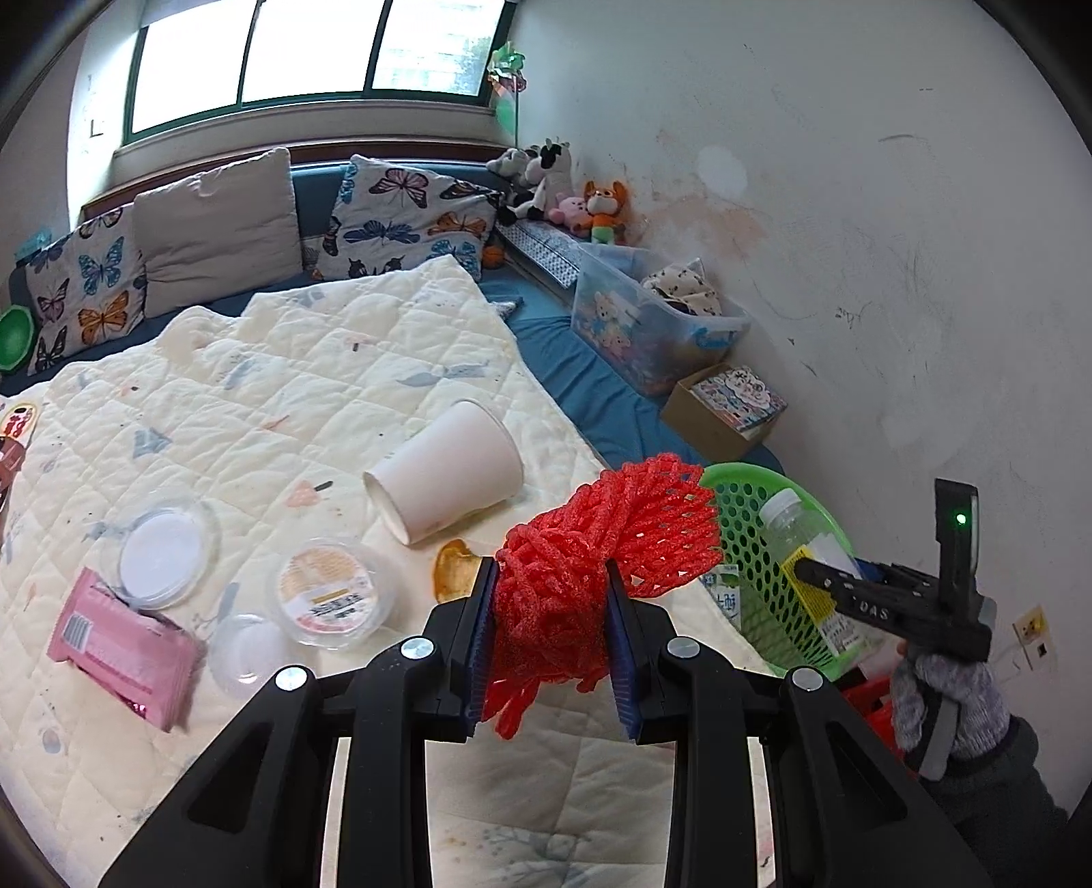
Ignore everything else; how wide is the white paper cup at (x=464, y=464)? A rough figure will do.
0.06 m

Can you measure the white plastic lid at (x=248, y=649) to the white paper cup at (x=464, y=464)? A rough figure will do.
0.18 m

